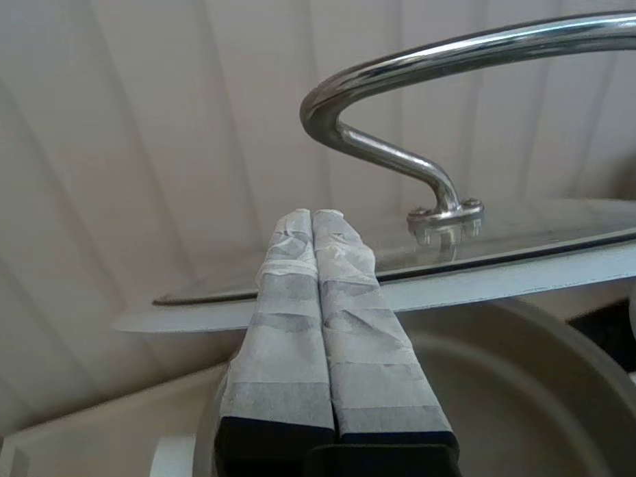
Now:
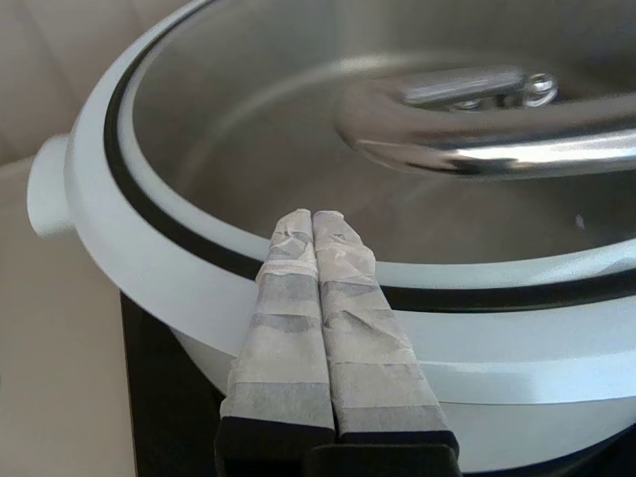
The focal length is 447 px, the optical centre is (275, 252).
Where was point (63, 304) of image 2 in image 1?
out of view
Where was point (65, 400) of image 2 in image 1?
out of view
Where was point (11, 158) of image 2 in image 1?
[100, 399]
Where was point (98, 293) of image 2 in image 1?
out of view
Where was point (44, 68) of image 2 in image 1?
[134, 348]
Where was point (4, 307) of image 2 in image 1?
out of view
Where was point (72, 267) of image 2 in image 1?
out of view
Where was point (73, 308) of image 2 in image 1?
out of view
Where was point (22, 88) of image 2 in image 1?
[116, 361]
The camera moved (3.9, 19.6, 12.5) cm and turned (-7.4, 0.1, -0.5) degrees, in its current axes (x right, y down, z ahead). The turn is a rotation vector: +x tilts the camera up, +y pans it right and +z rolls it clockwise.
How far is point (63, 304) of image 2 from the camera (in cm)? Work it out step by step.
Match in image 1: out of view, so can't triangulate
Depth by eye ~ 30.8 cm
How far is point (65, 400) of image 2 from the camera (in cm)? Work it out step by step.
Match in image 1: out of view, so can't triangulate
Depth by eye ~ 25.8 cm
